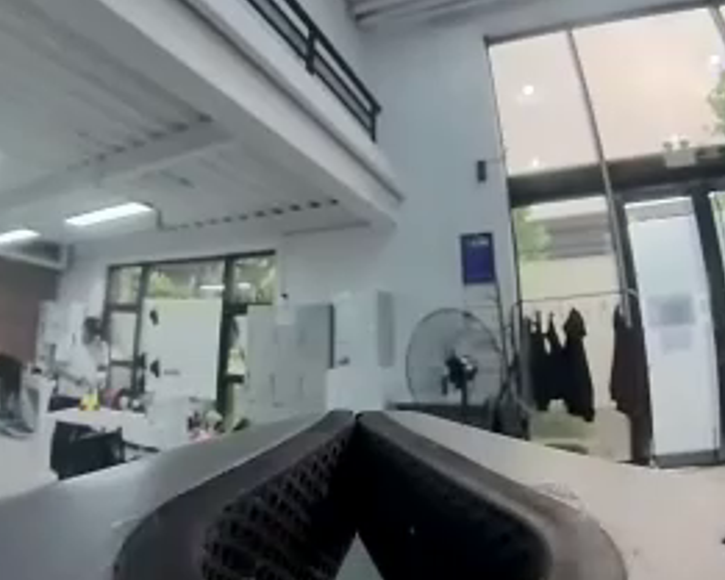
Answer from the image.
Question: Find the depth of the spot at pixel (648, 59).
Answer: Approx. 3.32 m

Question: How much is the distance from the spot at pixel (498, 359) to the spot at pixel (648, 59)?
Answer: Approx. 3.30 m

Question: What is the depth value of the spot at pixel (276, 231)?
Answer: Approx. 4.49 m

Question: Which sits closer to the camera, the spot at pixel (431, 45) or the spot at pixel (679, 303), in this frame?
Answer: The spot at pixel (679, 303)

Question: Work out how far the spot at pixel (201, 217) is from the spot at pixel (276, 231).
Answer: Approx. 0.89 m

